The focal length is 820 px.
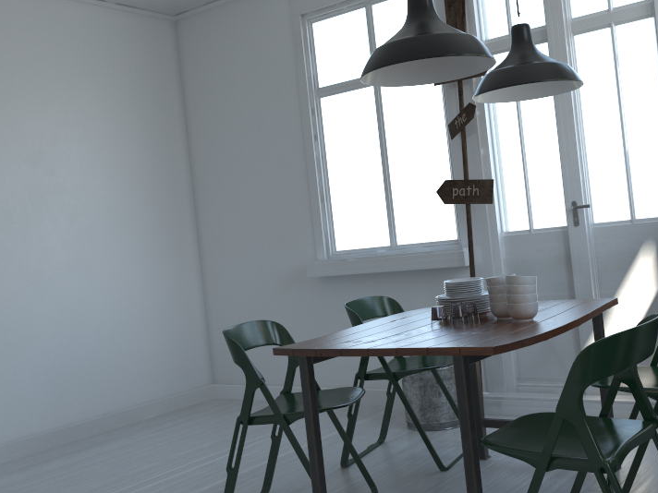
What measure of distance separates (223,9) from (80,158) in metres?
1.90

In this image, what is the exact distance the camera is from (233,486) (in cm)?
400

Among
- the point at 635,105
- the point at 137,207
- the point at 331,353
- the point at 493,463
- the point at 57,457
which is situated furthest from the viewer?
the point at 137,207

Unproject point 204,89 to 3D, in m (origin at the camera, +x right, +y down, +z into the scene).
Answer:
(-1.16, -1.48, 7.66)

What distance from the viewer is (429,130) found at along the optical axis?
633cm

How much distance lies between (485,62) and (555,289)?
233cm

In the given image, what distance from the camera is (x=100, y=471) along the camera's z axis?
218 inches

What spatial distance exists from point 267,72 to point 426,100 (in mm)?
1604

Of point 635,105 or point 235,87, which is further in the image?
point 235,87

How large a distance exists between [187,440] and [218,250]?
2.09 metres

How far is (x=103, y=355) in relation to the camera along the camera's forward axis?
22.6ft

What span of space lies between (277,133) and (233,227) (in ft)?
3.30

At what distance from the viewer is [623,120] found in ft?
17.8

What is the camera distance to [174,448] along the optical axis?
5.97 metres

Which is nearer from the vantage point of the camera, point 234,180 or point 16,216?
point 16,216

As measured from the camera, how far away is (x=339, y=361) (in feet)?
22.8

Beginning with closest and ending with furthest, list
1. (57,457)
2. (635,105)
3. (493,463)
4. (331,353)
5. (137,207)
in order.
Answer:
1. (331,353)
2. (493,463)
3. (635,105)
4. (57,457)
5. (137,207)

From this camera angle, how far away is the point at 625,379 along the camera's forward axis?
125 inches

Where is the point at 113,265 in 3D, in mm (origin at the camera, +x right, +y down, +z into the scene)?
(-1851, 162, 7048)

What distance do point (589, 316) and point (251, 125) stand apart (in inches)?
168

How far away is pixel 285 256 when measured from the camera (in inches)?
284

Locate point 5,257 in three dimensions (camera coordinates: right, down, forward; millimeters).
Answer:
(-2461, 80, 6251)
